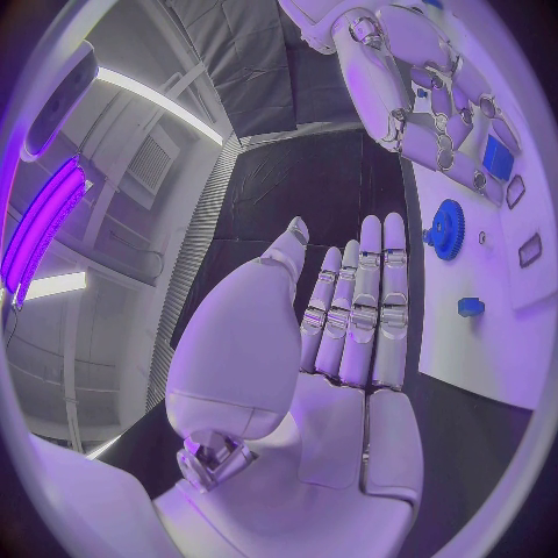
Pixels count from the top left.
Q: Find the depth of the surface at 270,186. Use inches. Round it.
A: 40 in
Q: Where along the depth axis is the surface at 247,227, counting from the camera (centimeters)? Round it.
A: 103 cm
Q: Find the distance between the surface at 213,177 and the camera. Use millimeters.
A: 1515 mm
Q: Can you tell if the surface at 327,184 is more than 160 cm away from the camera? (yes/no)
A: no
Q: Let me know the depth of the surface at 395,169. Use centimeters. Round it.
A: 66 cm
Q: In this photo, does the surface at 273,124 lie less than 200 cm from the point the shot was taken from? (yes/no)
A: yes
